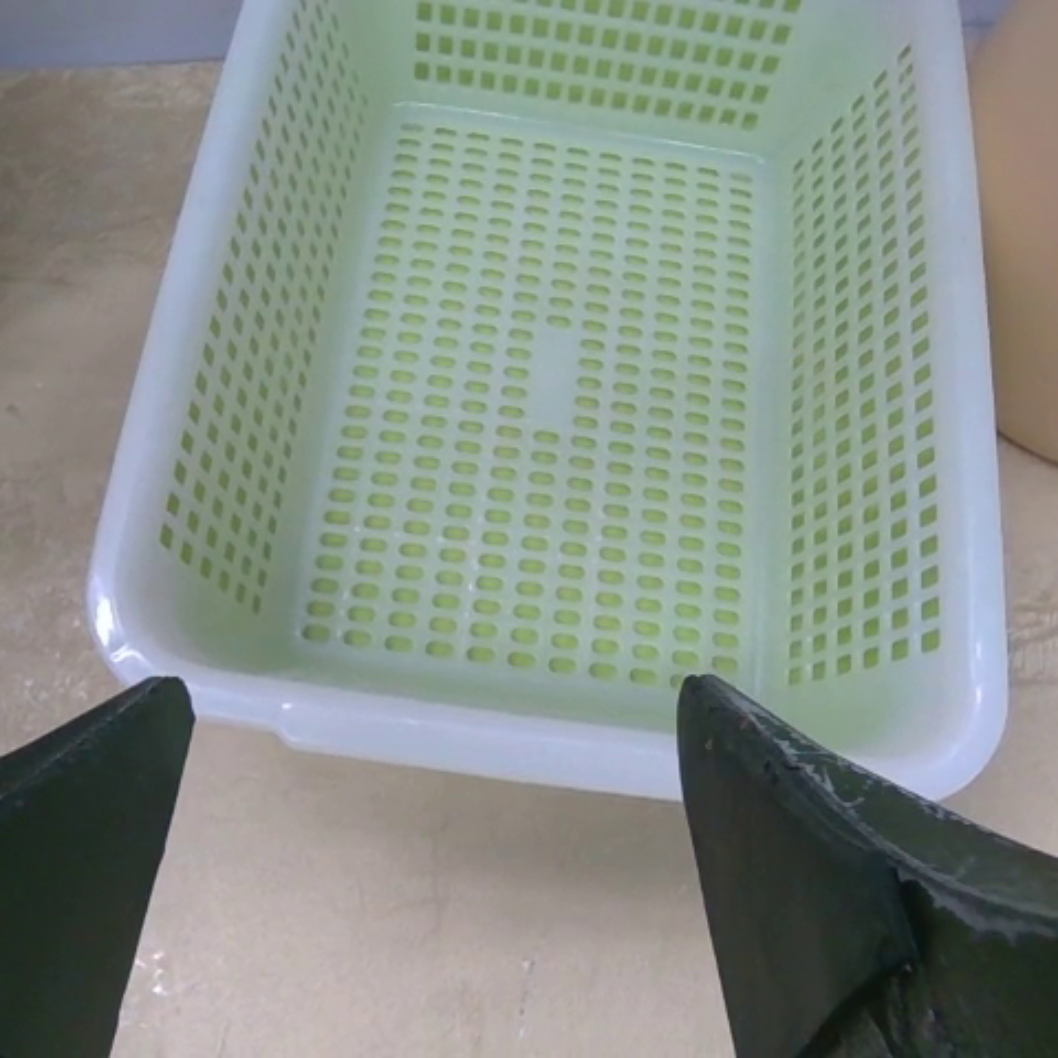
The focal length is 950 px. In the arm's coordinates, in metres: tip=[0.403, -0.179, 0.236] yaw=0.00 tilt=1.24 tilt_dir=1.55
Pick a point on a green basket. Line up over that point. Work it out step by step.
Green basket: pixel (981, 441)
Where the gripper would land: (420, 830)
Gap right in the image ≈ 0.173 m
Gap up in the image ≈ 0.109 m
Image right, in the arm's axes = (cos(yaw), sin(yaw)) = (cos(0.00), sin(0.00)) = (1.000, 0.000)
Image up, in the arm's axes = (-sin(yaw), cos(yaw)) = (0.000, 1.000)
Move = gap right * image right + gap up * image up = 0.173 * (1.000, 0.000) + 0.109 * (0.000, 1.000) = (0.173, 0.109) m
Goal = tip + move = (0.403, -0.179) + (0.173, 0.109) = (0.576, -0.070) m
Distance to move = sqrt(0.173^2 + 0.109^2) = 0.204 m
Lined up to begin with (within 0.02 m)? 0.204 >= 0.02, so no
